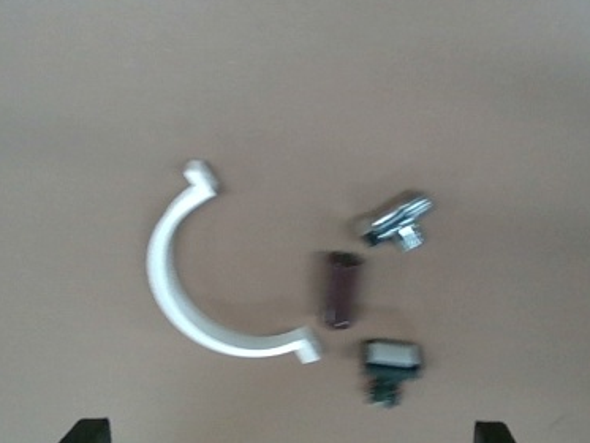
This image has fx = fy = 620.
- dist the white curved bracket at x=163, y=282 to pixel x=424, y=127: 10.0in
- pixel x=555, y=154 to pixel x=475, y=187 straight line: 2.7in
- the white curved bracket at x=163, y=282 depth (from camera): 20.9in
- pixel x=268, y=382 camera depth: 22.7in
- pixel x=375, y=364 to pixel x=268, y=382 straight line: 4.3in
